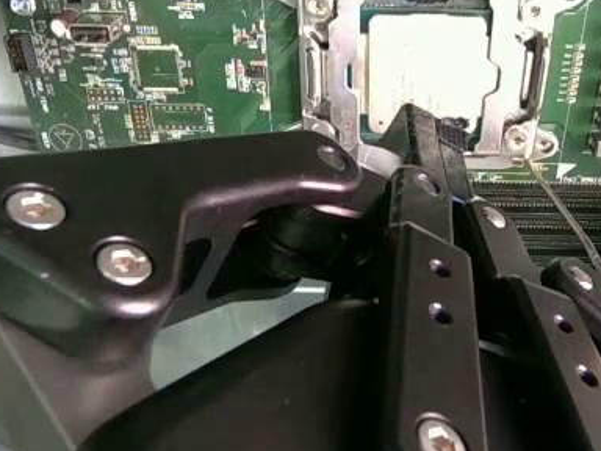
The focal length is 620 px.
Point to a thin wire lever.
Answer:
[575,221]

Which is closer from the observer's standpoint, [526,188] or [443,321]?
[443,321]

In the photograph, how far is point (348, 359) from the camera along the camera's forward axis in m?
0.08

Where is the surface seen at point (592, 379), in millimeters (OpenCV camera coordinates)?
(41, 22, 84)

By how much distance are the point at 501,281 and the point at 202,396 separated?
0.185ft

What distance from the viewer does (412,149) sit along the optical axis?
13.9cm

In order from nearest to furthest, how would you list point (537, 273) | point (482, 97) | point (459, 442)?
point (459, 442)
point (537, 273)
point (482, 97)

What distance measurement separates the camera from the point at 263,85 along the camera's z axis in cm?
21.9

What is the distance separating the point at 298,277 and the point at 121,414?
50mm

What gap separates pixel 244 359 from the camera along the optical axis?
0.07 meters

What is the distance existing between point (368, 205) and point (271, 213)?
0.77 inches

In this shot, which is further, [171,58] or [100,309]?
[171,58]

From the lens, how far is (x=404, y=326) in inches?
3.06

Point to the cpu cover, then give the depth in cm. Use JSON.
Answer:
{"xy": [320, 55], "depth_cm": 20.4}

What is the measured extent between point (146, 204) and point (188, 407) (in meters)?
0.03

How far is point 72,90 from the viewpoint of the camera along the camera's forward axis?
0.754ft

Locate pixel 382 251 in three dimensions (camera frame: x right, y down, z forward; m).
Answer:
(0.013, 0.004, 0.100)

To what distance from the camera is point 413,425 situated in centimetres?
6.4

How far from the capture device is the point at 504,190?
0.749ft
